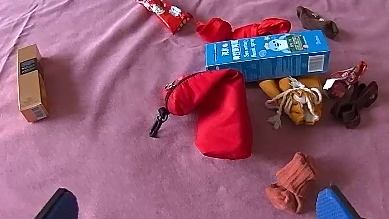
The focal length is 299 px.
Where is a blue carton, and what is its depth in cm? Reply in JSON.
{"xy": [266, 55], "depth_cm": 39.4}
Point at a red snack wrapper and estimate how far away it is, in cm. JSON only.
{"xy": [163, 10], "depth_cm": 49.8}
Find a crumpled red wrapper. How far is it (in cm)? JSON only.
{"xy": [345, 78], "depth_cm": 41.0}
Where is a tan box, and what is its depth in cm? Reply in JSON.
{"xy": [30, 83], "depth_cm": 38.7}
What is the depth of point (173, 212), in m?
0.349
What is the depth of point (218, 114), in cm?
36.6
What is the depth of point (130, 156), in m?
0.381
